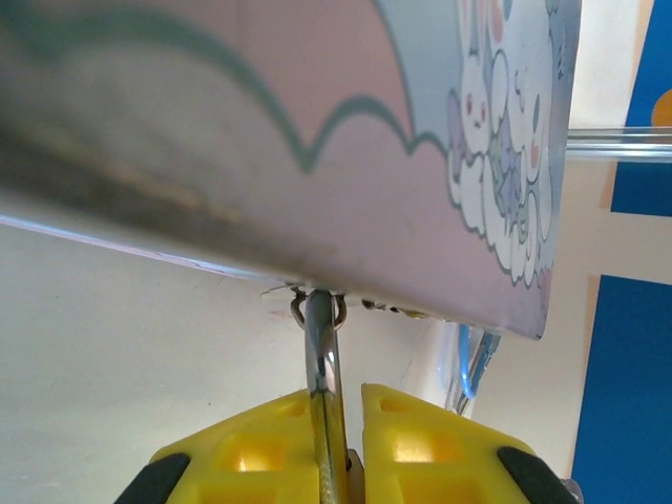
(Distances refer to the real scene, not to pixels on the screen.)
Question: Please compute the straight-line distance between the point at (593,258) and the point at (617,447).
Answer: Best guess: 0.270 meters.

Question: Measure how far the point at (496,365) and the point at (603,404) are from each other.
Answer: Best guess: 0.143 meters.

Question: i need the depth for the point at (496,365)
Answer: Somewhere near 0.625 meters.

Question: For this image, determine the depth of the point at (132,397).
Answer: Close to 0.105 meters.

